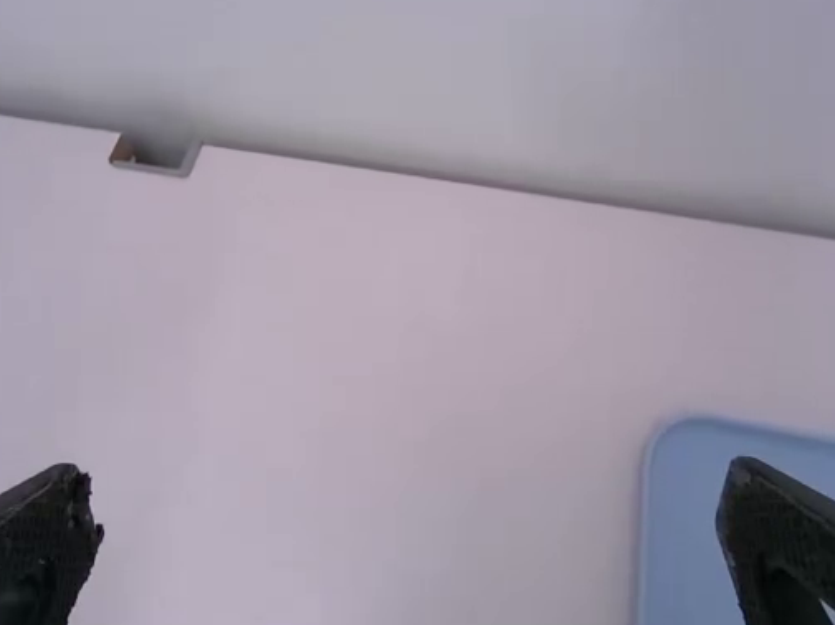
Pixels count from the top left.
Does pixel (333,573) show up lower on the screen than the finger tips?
yes

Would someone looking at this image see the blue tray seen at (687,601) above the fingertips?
no

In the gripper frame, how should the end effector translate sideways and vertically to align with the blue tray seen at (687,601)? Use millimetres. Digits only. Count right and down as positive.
(145, 227)

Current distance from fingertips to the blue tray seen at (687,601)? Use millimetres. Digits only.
309

